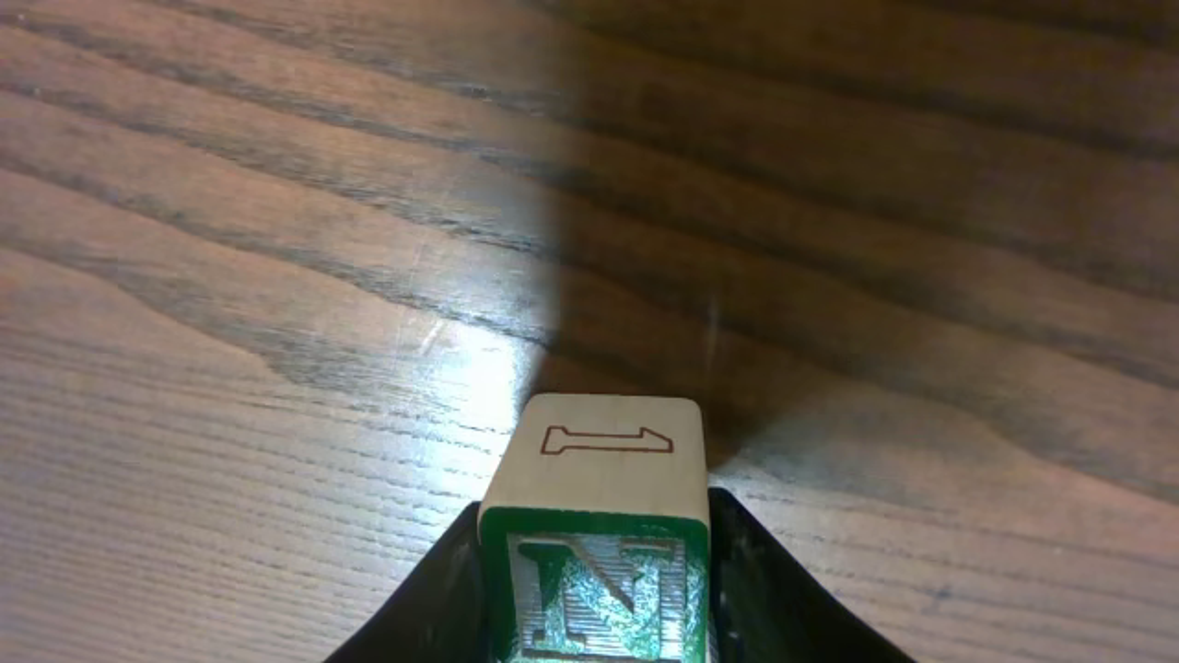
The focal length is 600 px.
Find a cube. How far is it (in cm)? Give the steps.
Position in the image: (595, 503)
Endpoints: (479, 528), (708, 528)
Span in the image = 708 − 479 = 229 px
Physical span ≈ 3.0 cm
Distance = focal length × physical span ÷ span in the image = 600 × 3.0 ÷ 229 = 7.9 cm
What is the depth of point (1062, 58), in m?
0.08
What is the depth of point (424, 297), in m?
0.10
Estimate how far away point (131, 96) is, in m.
0.09
